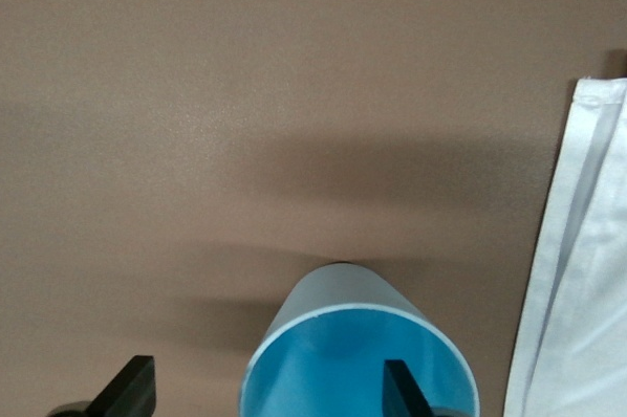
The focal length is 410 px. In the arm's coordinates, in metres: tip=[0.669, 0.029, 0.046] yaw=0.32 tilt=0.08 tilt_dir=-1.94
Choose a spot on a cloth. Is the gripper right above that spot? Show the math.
Cloth: pixel (567, 382)
Where the gripper would land: (269, 379)
Offset right in the image ~ 0.150 m
Offset up in the image ~ -0.029 m
Image right, in the arm's axes = (cos(yaw), sin(yaw)) = (cos(0.32), sin(0.32)) = (0.949, 0.315)
Image up, in the arm's axes = (-sin(yaw), cos(yaw)) = (-0.315, 0.949)
Move = offset right * image right + offset up * image up = 0.150 * (0.949, 0.315) + (-0.029) * (-0.315, 0.949) = (0.151, 0.020) m
Target = tip + move = (0.669, 0.029) + (0.151, 0.020) = (0.820, 0.049) m
Distance to move = sqrt(0.151**2 + 0.020**2) = 0.152 m
Lined up (within 0.02 m)? 0.152 >= 0.02, so no
